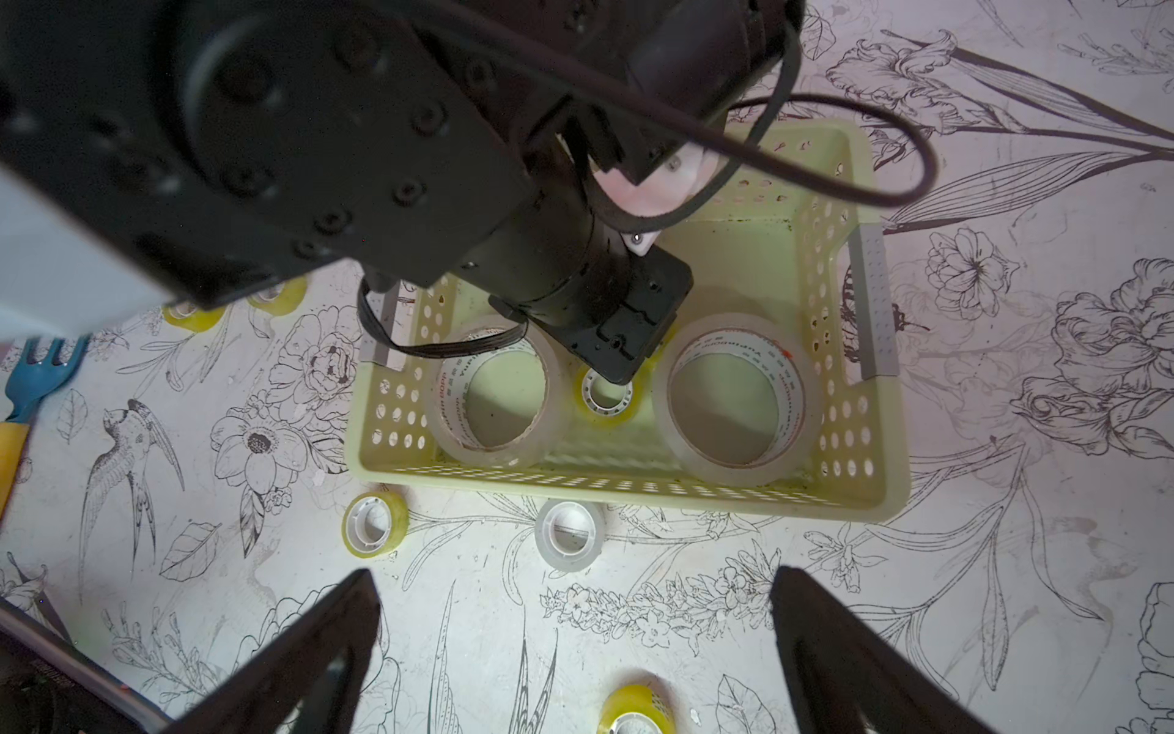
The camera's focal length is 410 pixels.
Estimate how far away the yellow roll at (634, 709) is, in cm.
24.6
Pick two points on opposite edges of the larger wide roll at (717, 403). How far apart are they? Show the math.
Physical size ~ 9.5 cm
Endpoints: (656, 413), (817, 387)
Size in pixels = sqrt((817 - 656)**2 + (413 - 387)**2) = 163 px
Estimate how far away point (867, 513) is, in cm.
19.1
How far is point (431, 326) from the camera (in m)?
0.314
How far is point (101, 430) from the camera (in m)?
0.378
